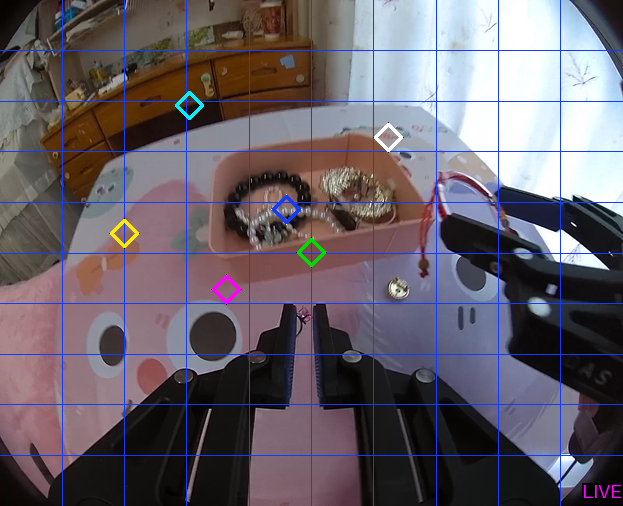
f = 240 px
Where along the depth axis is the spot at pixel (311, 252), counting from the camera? It's about 18 cm away.
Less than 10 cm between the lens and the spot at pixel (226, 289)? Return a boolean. false
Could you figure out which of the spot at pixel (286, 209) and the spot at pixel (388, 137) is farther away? That would be the spot at pixel (388, 137).
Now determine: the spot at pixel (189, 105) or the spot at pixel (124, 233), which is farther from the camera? I'd go with the spot at pixel (189, 105).
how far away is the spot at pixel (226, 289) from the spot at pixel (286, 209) approx 9 cm
